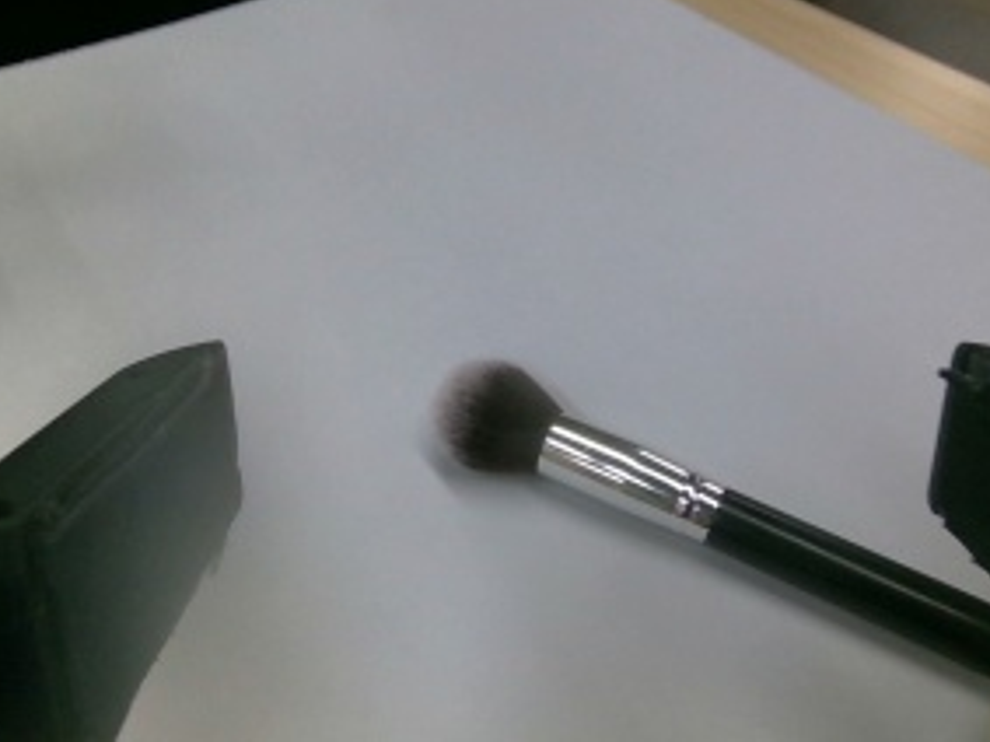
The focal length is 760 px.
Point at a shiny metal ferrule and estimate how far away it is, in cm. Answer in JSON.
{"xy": [592, 460], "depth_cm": 21.2}
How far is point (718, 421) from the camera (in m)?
0.24
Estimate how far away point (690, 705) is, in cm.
18.4
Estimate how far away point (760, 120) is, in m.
0.35
